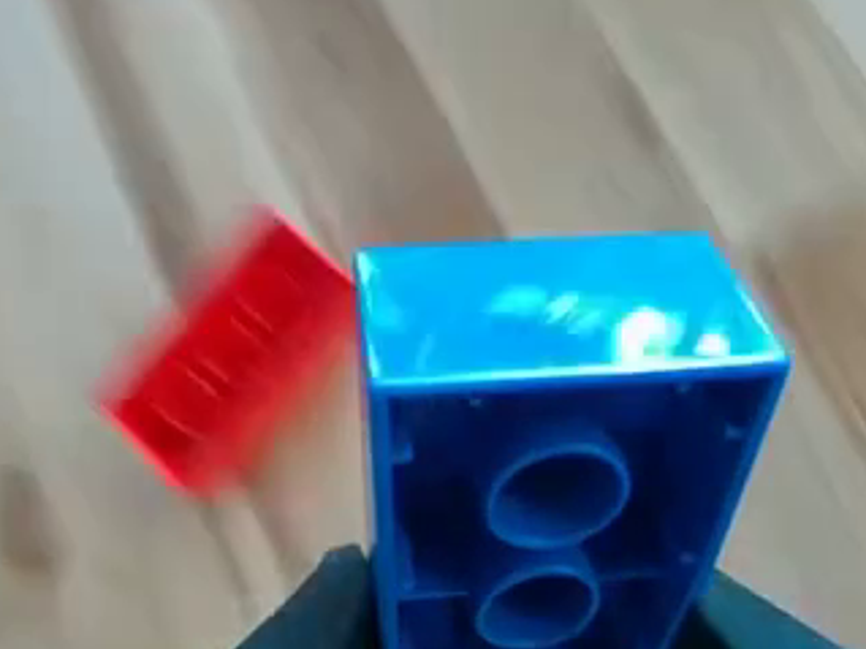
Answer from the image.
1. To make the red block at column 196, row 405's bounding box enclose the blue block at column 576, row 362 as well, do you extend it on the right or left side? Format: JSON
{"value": "right"}
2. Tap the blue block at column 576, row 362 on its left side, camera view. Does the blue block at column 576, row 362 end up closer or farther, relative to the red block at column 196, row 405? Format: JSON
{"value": "farther"}
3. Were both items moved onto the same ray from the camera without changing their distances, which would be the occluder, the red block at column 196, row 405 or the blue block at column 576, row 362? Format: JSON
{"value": "the blue block"}
